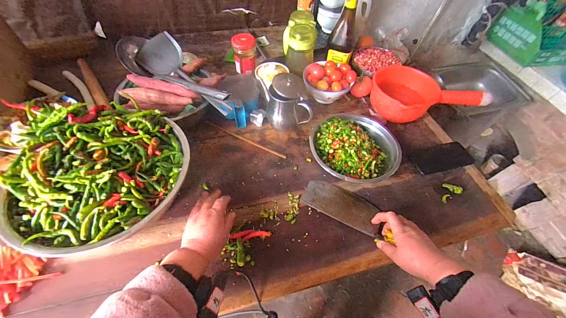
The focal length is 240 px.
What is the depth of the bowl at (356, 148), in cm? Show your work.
Endpoints: (309, 147), (400, 147)
Actual size ≈ 21.9 cm
Size in the image = 400 − 309 = 91 px
Depth = focal length × actual size / size in the image = 240 × 21.9 / 91 = 57.8 cm
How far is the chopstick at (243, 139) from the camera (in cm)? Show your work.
Endpoints: (206, 122), (286, 158)
Actual size ≈ 22.6 cm
Size in the image = √((286 − 206)² + (158 − 122)²) = 88 px
Depth = focal length × actual size / size in the image = 240 × 22.6 / 88 = 61.6 cm
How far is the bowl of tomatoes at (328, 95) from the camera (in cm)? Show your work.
Endpoints: (306, 67), (342, 97)
Actual size ≈ 13.7 cm
Size in the image = √((342 − 306)² + (97 − 67)²) = 47 px
Depth = focal length × actual size / size in the image = 240 × 13.7 / 47 = 70.0 cm
